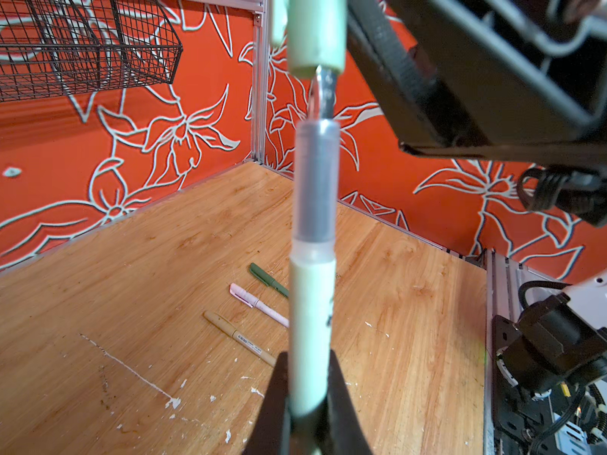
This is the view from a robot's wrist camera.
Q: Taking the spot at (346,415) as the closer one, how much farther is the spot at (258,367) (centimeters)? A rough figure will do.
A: 30 centimetres
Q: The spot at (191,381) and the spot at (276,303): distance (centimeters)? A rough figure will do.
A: 16 centimetres
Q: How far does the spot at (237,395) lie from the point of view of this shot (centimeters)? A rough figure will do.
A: 34 centimetres
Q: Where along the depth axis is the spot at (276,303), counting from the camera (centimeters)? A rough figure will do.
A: 45 centimetres
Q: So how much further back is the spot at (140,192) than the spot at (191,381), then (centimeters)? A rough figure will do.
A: 25 centimetres
